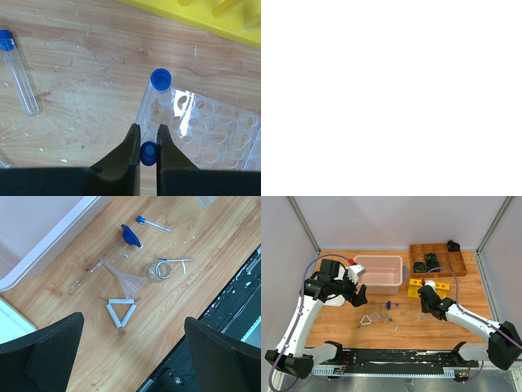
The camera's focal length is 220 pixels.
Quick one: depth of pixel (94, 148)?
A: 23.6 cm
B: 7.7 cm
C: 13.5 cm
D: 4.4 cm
A
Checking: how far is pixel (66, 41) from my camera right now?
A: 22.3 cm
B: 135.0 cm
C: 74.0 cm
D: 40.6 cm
A
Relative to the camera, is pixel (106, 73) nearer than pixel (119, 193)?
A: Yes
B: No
B
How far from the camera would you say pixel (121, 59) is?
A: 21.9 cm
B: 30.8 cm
A
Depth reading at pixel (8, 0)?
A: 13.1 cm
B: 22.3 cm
B
